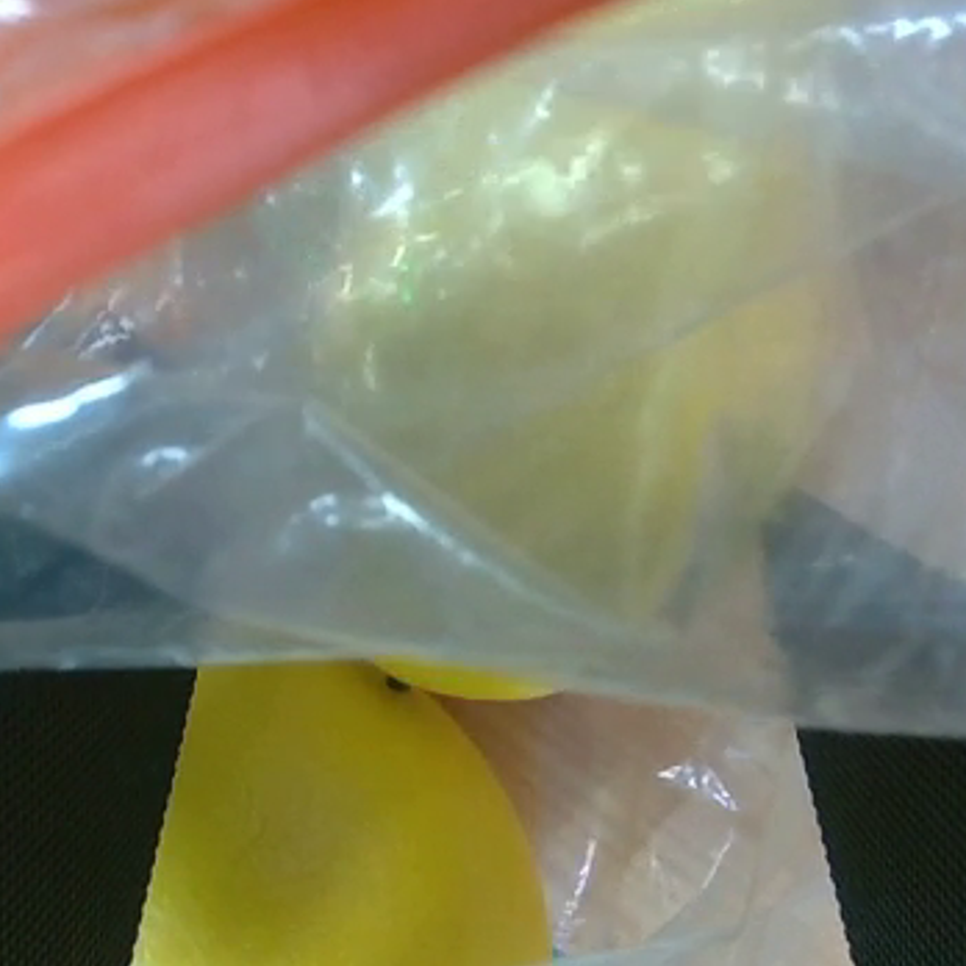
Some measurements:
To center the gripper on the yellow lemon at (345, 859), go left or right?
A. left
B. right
A.
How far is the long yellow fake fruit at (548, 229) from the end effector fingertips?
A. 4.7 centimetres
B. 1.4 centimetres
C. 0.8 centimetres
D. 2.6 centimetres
A.
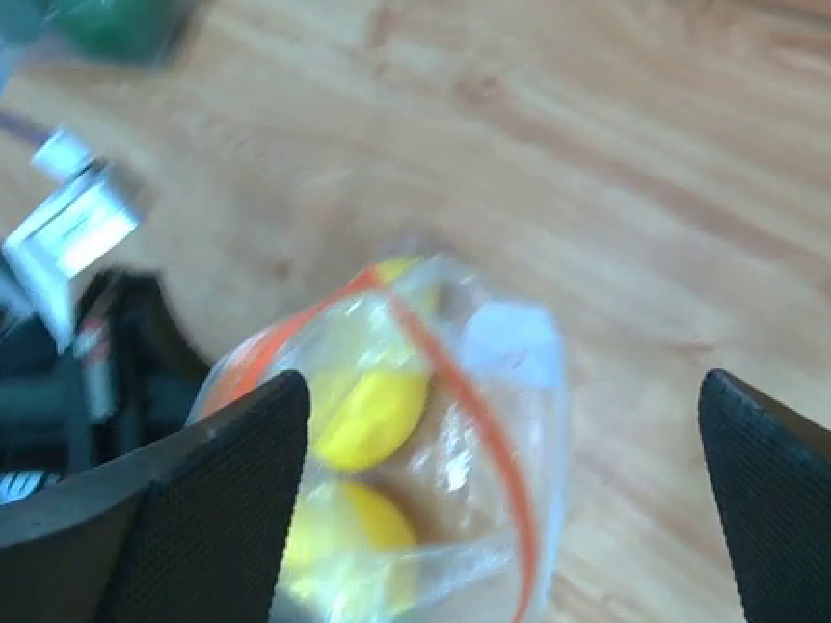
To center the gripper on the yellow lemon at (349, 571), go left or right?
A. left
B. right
A.
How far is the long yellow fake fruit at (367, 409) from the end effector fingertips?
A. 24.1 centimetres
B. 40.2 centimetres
A.
